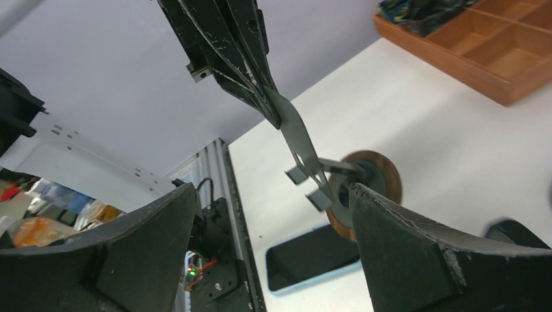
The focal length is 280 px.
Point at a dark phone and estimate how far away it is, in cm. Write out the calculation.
Pixel: (319, 251)
Edges: (301, 235), (316, 276)
Size in pixels = sqrt((316 - 301)^2 + (276 - 235)^2) = 44 px
Physical size: about 6.3 cm
Depth = focal length * physical size / size in pixels = 280 * 6.3 / 44 = 40.1 cm
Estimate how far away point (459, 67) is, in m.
0.43
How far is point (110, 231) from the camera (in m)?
0.08
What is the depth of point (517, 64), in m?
0.41
